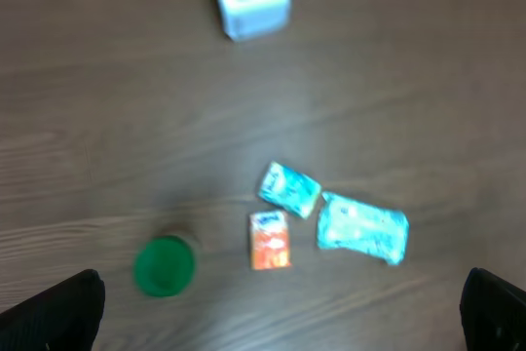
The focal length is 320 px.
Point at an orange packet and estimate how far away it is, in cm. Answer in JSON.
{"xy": [267, 222], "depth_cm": 41.9}
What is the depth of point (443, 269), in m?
0.48
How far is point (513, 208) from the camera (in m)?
0.50
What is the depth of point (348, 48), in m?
0.48
